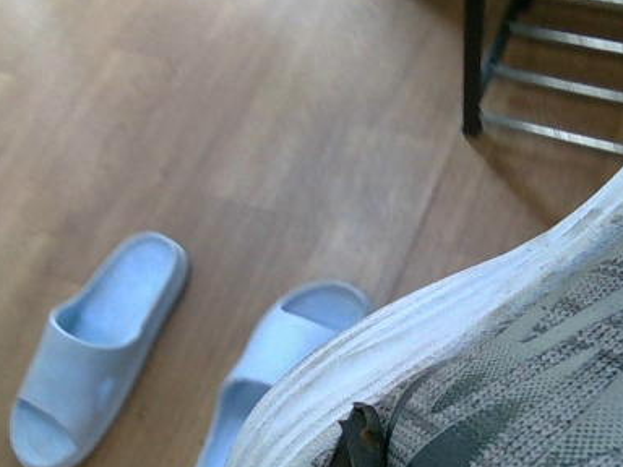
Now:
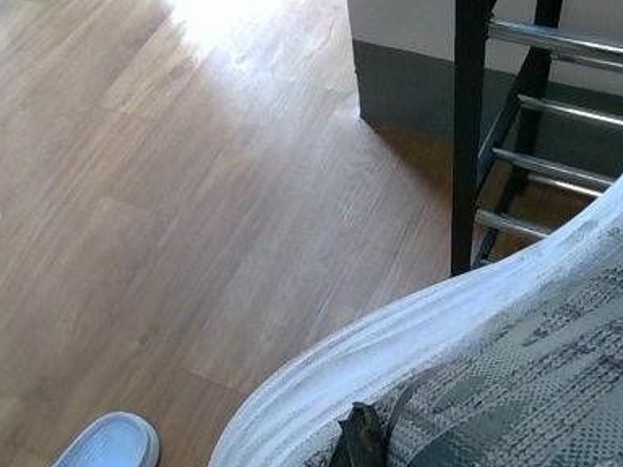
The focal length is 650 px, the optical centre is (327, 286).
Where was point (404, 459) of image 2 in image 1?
on the gripper
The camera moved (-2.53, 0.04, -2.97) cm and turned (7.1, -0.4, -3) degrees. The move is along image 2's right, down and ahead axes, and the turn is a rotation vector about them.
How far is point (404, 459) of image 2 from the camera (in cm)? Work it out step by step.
Same point in image 1: it moves with the camera, so can't triangulate
Depth ≈ 7.9 cm
